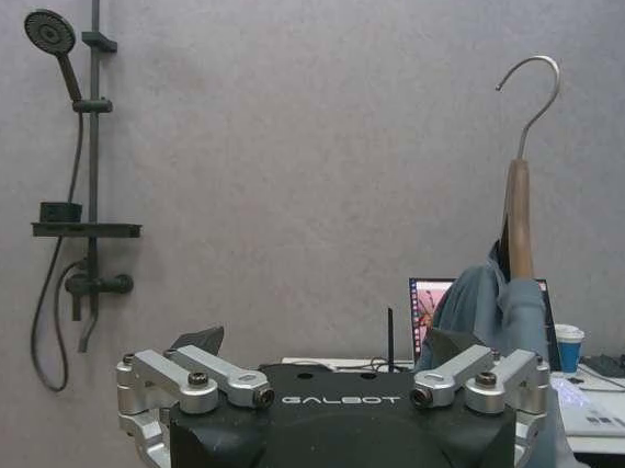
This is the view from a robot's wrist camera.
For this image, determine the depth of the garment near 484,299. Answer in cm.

around 40 cm

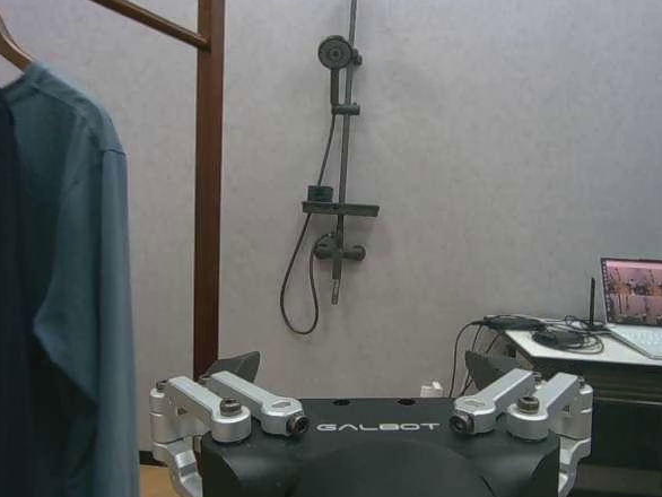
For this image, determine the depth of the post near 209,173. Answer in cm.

around 88 cm

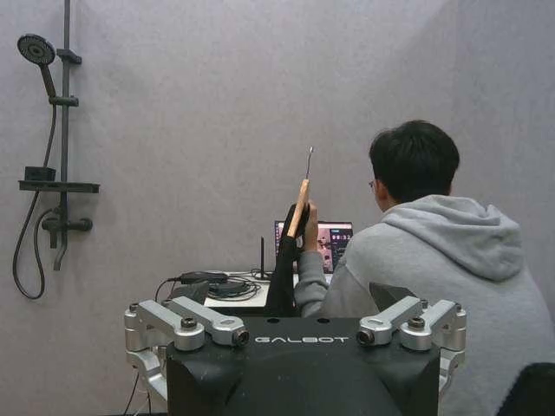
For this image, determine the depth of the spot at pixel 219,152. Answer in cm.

around 157 cm

